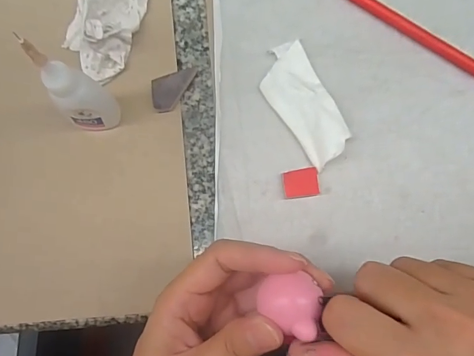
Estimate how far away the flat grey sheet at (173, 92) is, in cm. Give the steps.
Edges: (151, 81), (192, 81)
True size ≈ 2.8 cm
Size in pixels = 192 - 151 = 41 px
Focal length ≈ 400 px
Distance from the camera = focal length × true size / size in pixels = 400 × 2.8 / 41 = 27.3 cm
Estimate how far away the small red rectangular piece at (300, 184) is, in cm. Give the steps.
Edges: (282, 185), (318, 180)
True size ≈ 2.4 cm
Size in pixels = √((318 - 282)² + (185 - 180)²) = 36 px
Distance from the camera = focal length × true size / size in pixels = 400 × 2.4 / 36 = 26.7 cm
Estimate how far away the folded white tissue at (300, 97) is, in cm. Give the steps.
Edges: (272, 48), (335, 157)
True size ≈ 8.2 cm
Size in pixels = √((335 - 272)² + (157 - 48)²) = 126 px
Distance from the camera = focal length × true size / size in pixels = 400 × 8.2 / 126 = 26.0 cm
